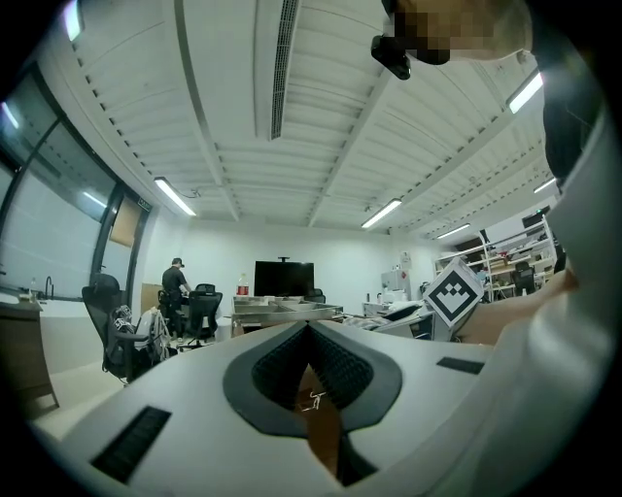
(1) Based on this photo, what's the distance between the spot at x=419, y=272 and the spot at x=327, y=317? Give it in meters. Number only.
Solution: 5.119
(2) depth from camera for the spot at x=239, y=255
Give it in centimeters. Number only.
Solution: 321.5
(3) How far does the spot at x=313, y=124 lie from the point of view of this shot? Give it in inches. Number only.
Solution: 57.3
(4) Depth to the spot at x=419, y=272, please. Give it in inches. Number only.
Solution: 165.0
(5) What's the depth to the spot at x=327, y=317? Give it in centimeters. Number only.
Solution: 54.0
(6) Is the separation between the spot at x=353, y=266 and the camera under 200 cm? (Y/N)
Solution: N
